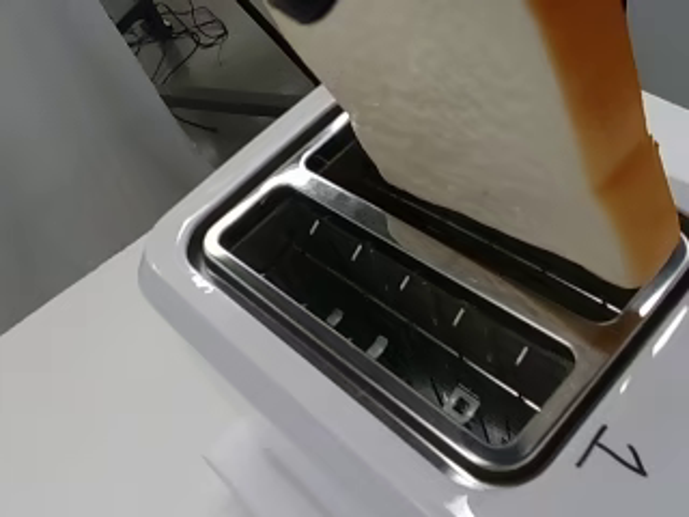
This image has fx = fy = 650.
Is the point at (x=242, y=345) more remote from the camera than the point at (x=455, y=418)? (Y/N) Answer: Y.
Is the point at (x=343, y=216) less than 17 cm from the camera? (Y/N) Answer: N.
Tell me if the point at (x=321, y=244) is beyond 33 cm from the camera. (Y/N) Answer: N.
